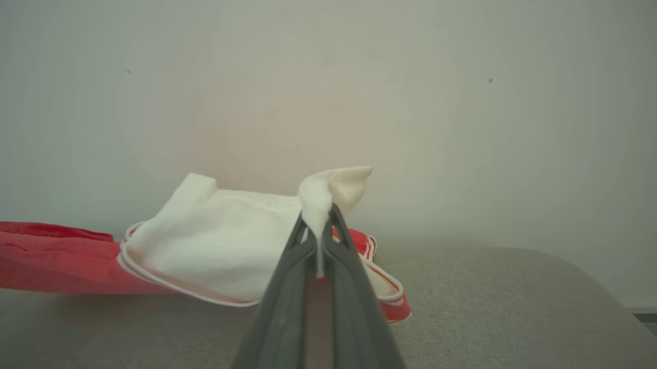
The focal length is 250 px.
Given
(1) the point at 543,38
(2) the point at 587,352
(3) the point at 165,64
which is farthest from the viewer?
(3) the point at 165,64

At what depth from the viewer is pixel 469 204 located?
0.449m

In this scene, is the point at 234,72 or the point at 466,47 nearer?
the point at 466,47

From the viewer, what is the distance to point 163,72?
0.406 metres

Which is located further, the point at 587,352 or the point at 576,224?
the point at 576,224

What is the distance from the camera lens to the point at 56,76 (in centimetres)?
42.6

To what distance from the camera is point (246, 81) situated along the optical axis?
39.8cm

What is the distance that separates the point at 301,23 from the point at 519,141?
1.246 ft

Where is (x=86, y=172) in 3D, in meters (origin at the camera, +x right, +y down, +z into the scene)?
(-0.510, -0.066, 0.509)

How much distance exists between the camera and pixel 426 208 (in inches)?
18.17

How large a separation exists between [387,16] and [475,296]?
15.05 inches

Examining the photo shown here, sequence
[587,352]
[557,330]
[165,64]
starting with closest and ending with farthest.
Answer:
[587,352] < [557,330] < [165,64]

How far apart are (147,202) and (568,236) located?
83.9 cm

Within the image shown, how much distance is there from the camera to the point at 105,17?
14.84 inches

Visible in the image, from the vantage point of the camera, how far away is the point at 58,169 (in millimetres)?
515

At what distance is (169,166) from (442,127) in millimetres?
497

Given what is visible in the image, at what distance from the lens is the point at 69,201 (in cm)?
54.9

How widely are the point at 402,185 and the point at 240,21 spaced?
36.1 cm

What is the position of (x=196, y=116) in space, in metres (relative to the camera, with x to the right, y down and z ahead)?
(-0.229, -0.152, 0.432)

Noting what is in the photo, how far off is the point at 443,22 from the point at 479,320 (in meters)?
0.380

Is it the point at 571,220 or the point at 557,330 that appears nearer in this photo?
the point at 557,330

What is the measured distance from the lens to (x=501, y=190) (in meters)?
0.431

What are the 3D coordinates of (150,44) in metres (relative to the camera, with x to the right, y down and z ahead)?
(-0.285, -0.255, 0.389)
